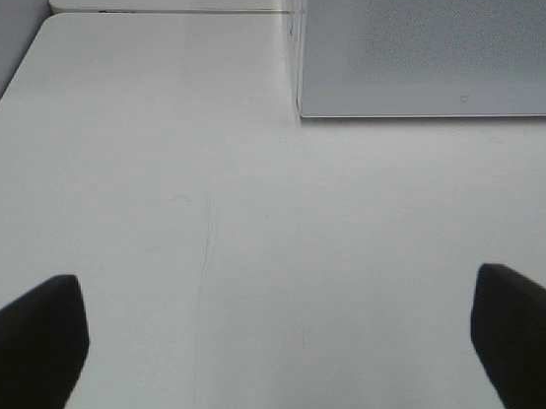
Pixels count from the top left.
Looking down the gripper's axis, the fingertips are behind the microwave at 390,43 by 387 millimetres.
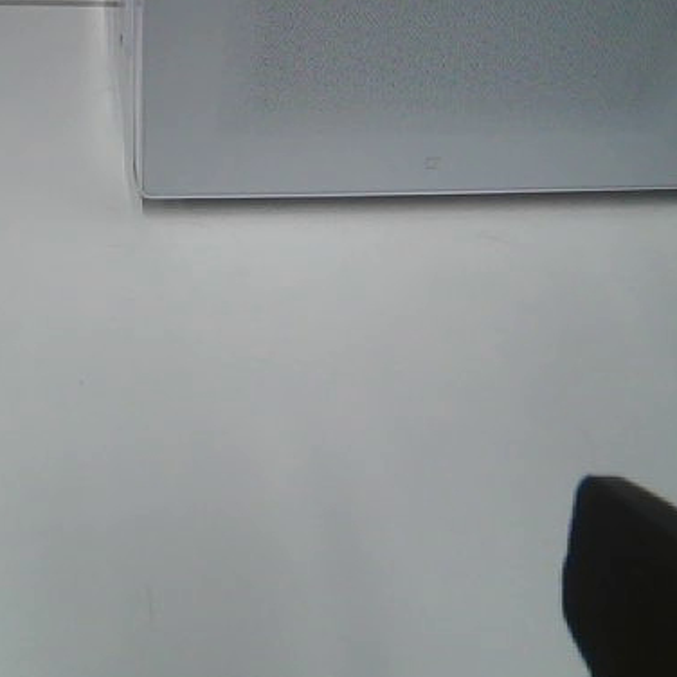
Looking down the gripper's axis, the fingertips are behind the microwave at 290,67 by 397 millimetres.
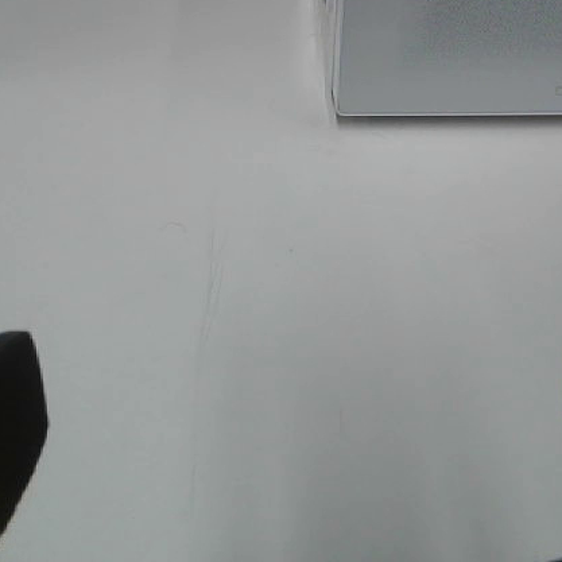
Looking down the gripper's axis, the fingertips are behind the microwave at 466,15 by 388 millimetres.
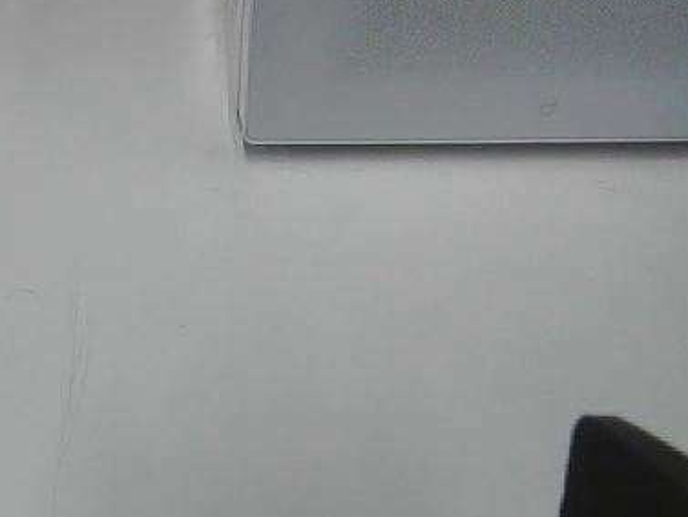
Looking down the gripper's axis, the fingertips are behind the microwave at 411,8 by 387 millimetres.
